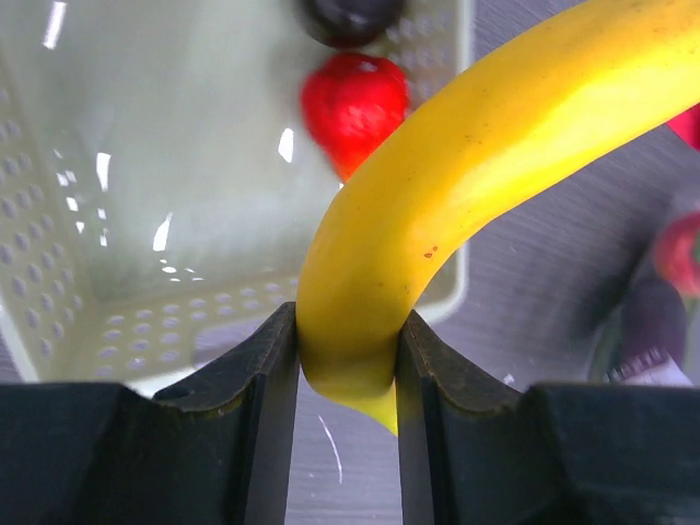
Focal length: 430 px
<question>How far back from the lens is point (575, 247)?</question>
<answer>0.369 m.</answer>
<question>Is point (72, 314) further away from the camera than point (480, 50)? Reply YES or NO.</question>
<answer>NO.</answer>
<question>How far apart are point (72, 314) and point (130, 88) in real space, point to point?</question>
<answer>0.121 m.</answer>
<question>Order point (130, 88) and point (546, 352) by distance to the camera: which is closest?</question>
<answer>Point (130, 88).</answer>
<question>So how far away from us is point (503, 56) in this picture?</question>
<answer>0.094 m.</answer>
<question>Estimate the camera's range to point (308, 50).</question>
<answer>0.242 m.</answer>
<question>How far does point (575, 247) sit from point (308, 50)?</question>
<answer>0.275 m.</answer>
